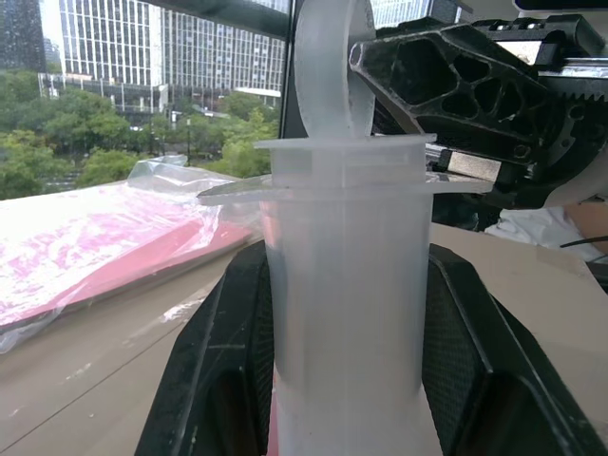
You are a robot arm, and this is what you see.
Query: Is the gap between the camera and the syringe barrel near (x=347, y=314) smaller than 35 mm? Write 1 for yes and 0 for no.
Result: 0
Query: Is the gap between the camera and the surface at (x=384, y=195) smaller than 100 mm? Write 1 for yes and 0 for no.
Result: 1
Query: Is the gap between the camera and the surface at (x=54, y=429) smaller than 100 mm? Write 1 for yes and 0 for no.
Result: 0
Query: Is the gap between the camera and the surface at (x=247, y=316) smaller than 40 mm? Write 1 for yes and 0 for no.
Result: 0
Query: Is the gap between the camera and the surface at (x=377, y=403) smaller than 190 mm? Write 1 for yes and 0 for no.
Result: 1
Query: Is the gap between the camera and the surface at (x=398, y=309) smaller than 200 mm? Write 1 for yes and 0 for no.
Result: 1
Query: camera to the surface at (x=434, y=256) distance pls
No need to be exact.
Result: roughly 81 mm
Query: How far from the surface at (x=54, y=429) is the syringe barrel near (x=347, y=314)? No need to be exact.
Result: roughly 213 mm
